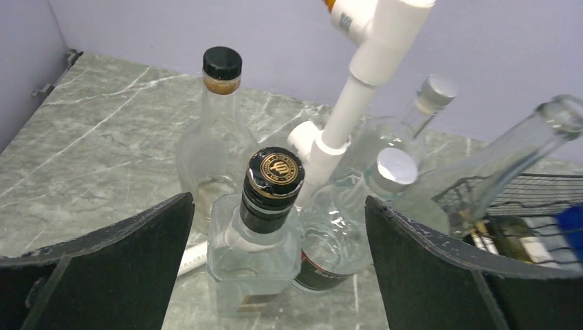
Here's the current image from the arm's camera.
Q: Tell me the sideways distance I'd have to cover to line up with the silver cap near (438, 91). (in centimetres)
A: right 14.7 centimetres
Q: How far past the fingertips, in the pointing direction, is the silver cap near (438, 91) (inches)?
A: ~6.2 inches
